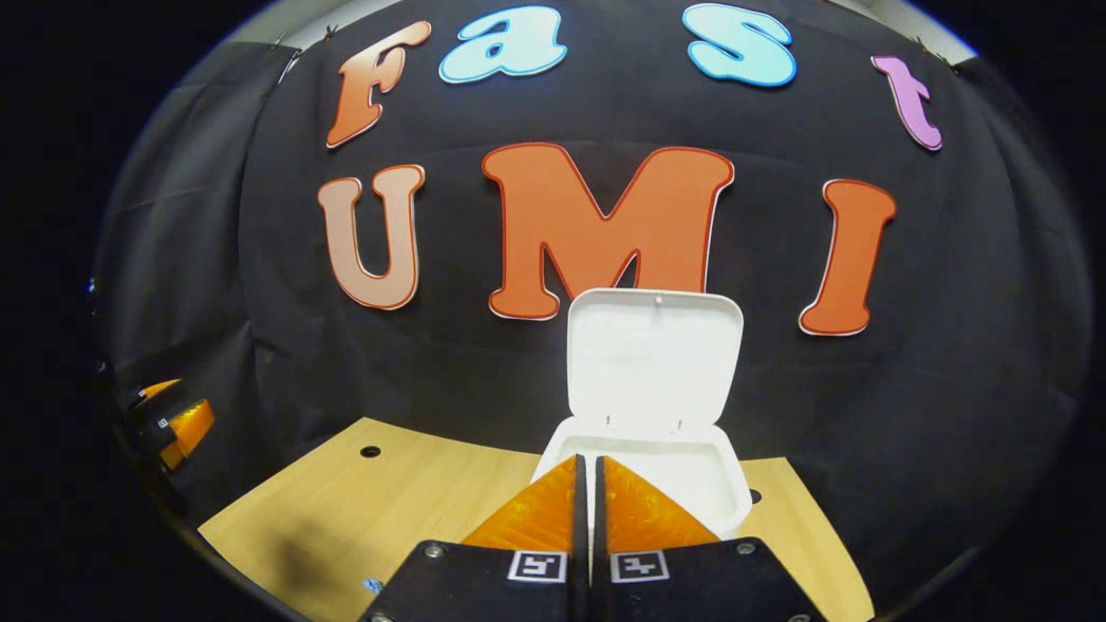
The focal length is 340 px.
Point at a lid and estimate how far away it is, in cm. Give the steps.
Position in the image: (655, 338)
Opposite edges: (567, 356), (735, 364)
Apparent size = √((735 - 567)² + (364 - 356)²) = 168 px
True size ≈ 18.4 cm
Depth = focal length · true size / apparent size = 340 · 18.4 / 168 = 37.2 cm
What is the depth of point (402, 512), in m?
0.44
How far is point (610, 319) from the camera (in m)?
0.35
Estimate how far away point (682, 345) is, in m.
0.34
